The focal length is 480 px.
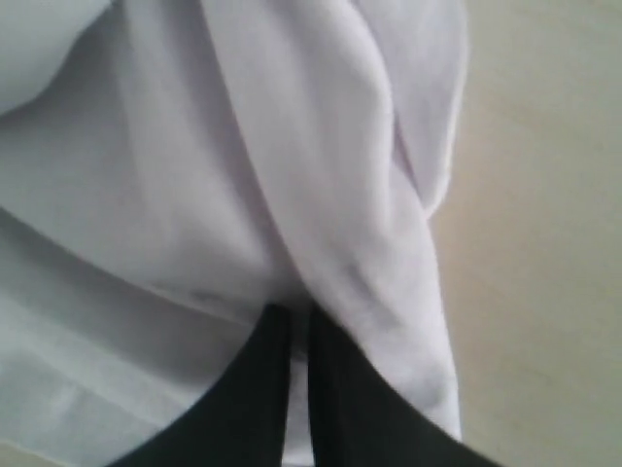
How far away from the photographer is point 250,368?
8.6 cm

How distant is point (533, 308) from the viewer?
0.109m

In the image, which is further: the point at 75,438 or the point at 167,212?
the point at 75,438

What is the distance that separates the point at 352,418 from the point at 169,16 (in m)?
0.081

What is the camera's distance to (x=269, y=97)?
0.321ft

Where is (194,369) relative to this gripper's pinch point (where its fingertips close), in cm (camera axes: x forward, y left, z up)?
(0.5, 2.9, -0.9)

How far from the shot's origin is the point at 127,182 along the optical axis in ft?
0.361

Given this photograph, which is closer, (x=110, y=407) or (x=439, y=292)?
(x=439, y=292)

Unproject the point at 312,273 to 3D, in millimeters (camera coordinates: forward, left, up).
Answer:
(108, -1, -14)

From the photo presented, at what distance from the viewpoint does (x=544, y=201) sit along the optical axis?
0.099 metres

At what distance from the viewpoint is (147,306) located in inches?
4.84

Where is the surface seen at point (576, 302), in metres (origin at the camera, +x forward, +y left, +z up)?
(0.106, -0.059, -0.020)

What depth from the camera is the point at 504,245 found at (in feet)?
0.340

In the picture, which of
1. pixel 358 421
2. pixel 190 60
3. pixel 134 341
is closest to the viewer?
pixel 358 421

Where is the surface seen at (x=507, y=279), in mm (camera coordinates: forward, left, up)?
(107, -44, -15)

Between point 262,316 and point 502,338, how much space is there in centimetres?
5.6

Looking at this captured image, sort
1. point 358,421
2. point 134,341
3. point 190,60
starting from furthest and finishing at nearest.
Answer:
point 134,341, point 190,60, point 358,421

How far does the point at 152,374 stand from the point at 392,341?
0.211 feet

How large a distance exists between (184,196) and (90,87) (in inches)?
1.19

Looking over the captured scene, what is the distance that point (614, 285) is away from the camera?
0.337ft

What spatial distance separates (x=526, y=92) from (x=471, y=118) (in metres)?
0.010

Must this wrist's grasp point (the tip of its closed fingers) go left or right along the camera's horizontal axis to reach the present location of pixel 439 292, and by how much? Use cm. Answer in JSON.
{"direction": "right", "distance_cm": 3.0}

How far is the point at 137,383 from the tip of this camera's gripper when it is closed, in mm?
49

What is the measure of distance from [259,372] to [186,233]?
0.040 m

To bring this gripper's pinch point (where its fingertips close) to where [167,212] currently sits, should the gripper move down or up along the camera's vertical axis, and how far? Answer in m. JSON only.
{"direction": "up", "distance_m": 0.032}

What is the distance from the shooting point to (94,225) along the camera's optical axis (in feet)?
0.375
